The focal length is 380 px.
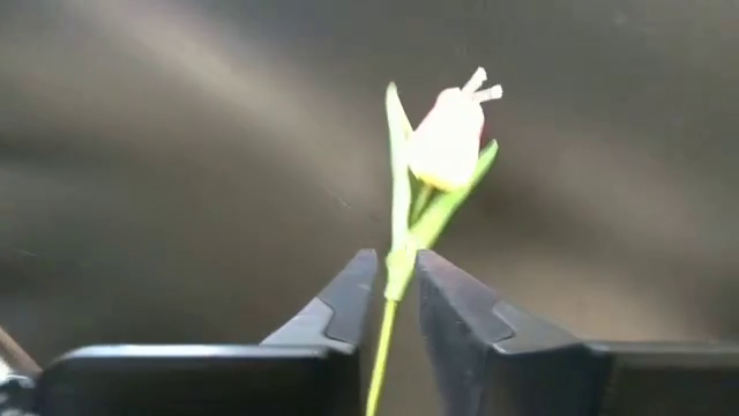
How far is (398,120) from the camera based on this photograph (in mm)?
217

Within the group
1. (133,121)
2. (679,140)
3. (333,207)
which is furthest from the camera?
(133,121)

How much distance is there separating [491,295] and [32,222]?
399 millimetres

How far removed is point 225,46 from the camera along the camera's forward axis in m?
0.25

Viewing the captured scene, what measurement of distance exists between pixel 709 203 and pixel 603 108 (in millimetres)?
66

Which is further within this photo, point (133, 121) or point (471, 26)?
point (133, 121)

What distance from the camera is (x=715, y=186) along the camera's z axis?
0.577ft

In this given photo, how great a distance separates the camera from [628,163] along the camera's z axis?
0.610ft

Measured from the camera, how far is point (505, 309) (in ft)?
0.23

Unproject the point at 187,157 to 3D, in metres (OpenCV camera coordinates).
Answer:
(-0.129, -0.033, 0.268)

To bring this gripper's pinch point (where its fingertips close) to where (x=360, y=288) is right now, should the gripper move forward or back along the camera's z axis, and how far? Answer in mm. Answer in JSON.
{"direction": "back", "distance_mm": 31}

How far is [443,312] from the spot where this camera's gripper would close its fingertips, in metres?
0.03

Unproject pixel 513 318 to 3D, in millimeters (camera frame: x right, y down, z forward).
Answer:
(26, 20, 67)

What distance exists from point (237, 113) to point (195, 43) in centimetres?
6.1

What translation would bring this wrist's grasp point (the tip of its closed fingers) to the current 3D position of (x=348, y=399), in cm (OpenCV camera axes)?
(-1.3, 0.4, -6.5)

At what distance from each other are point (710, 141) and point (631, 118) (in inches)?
1.38

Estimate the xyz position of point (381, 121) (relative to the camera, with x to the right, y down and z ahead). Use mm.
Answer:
(8, -49, 223)

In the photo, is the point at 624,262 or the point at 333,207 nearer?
the point at 624,262

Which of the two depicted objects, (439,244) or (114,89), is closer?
(439,244)

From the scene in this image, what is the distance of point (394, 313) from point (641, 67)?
0.607 feet

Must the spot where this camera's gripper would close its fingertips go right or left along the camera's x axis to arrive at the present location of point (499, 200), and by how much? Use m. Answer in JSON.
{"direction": "right", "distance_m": 0.062}

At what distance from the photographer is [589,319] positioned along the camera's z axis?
195 mm

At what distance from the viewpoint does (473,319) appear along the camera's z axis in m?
0.07

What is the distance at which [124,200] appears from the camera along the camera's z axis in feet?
0.95

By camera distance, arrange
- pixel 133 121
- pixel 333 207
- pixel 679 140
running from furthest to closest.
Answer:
pixel 133 121, pixel 333 207, pixel 679 140

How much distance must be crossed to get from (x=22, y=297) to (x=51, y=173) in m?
0.12

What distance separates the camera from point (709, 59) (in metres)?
0.17
